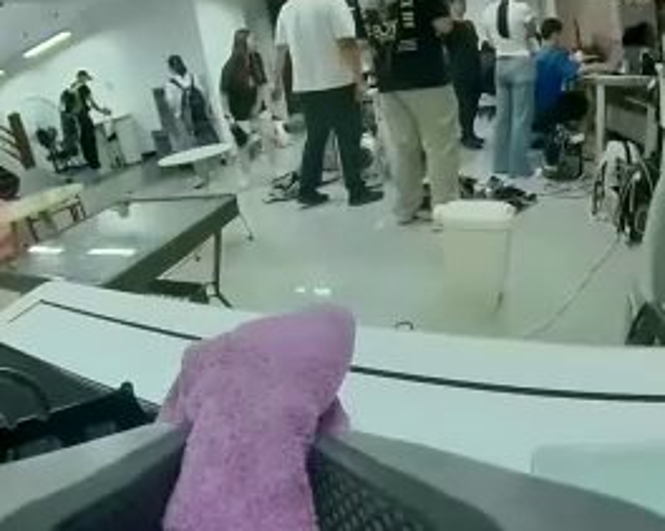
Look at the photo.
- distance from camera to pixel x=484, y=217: 1.5 meters
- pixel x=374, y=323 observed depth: 1.6 meters
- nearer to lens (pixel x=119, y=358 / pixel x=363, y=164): pixel x=119, y=358
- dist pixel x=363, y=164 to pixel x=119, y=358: 3.0 meters
